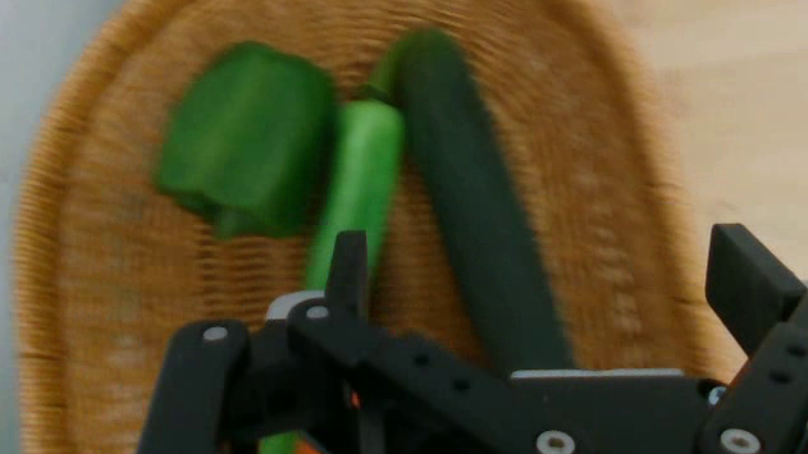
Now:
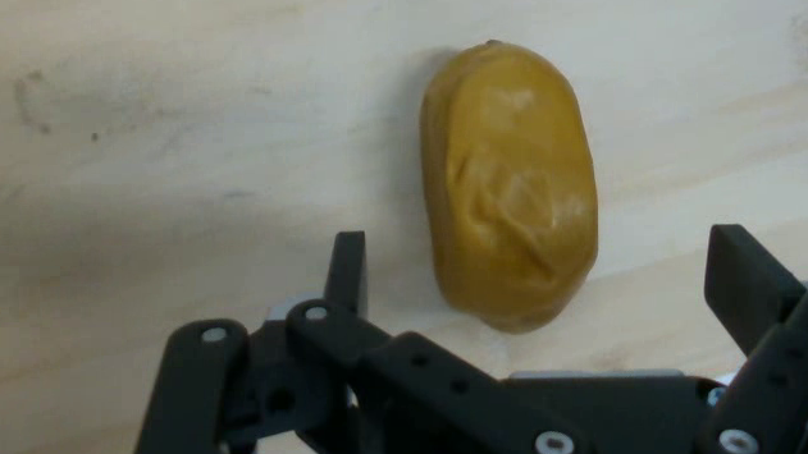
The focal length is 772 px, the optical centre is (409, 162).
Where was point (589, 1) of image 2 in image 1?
out of view
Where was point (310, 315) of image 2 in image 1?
on the gripper
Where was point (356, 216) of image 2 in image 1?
out of view
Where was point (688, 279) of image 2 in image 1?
out of view
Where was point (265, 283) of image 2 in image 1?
out of view
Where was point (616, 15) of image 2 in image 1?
out of view
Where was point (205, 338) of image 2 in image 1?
on the gripper
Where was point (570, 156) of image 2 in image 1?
out of view
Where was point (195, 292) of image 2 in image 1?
out of view
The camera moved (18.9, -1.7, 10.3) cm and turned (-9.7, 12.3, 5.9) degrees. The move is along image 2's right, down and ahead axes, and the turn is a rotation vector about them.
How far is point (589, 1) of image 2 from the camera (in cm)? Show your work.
Match in image 1: out of view, so can't triangulate
Depth by eye ≈ 25.4 cm
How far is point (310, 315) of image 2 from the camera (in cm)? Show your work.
Match in image 1: it moves with the camera, so can't triangulate
Depth by eye ≈ 13.8 cm
